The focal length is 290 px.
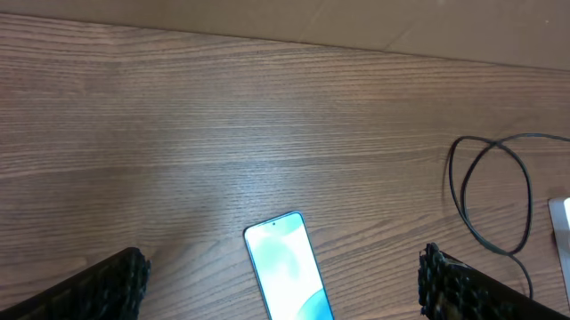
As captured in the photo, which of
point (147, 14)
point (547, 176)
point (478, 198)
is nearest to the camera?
point (147, 14)

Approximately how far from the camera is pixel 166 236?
0.317 meters

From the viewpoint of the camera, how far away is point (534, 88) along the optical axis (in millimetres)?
563

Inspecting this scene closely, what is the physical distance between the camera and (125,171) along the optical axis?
0.313 meters

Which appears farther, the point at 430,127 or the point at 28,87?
the point at 430,127

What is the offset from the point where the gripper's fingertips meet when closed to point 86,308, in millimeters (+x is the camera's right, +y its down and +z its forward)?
(-46, 2, -27)

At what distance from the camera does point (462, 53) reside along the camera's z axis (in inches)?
18.98

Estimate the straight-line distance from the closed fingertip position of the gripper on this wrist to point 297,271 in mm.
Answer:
273

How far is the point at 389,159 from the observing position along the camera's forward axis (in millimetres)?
427

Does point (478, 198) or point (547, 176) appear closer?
point (478, 198)

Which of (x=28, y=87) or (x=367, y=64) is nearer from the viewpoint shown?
(x=28, y=87)

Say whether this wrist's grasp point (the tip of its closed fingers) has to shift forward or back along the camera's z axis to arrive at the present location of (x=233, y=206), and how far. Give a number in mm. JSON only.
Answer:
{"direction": "forward", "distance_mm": 250}

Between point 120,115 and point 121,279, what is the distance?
0.287 meters

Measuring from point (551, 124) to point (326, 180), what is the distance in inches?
20.10

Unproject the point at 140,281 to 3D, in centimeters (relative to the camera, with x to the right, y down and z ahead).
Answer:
(-4.7, 3.9, 9.3)

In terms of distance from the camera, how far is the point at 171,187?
32.6 cm

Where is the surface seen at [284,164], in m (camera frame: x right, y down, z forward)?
(-0.001, 0.006, 0.373)

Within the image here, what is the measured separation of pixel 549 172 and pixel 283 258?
547mm

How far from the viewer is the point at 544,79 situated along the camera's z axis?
57.7cm

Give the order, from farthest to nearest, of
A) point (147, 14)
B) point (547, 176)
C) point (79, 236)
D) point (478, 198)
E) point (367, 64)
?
point (547, 176) > point (478, 198) > point (367, 64) > point (147, 14) > point (79, 236)

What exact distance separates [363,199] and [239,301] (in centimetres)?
20.8

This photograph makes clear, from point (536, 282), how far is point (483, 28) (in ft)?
1.418

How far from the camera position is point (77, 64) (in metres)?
0.312

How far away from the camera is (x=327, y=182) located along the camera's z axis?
39.0cm

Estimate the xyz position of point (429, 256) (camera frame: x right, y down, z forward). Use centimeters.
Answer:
(4.5, 3.0, 9.1)

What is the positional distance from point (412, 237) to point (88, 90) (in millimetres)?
456

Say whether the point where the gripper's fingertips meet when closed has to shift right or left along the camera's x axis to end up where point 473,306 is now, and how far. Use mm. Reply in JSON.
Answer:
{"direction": "right", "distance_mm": 47}
